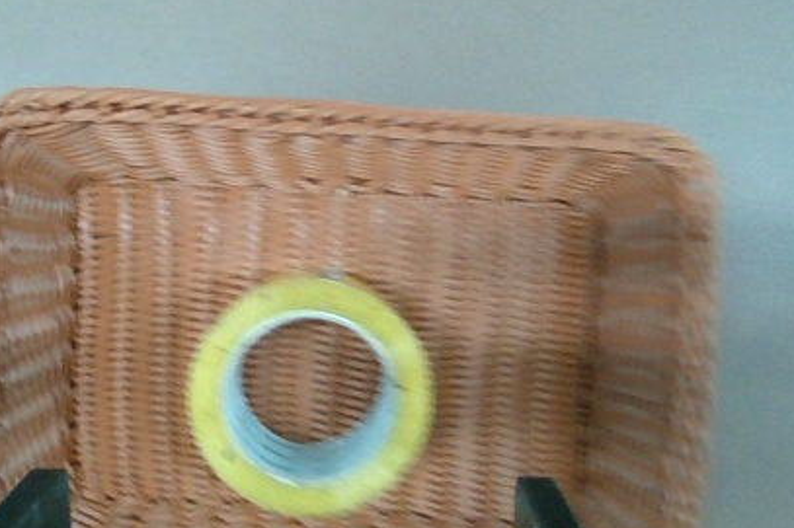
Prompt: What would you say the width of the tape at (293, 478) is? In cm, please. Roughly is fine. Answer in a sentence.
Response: A grasp on the tape at (293, 478) requires a jaw opening of about 11 cm.

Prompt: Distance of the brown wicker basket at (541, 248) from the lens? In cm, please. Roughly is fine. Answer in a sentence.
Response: The brown wicker basket at (541, 248) has a depth from the camera of 40 cm.

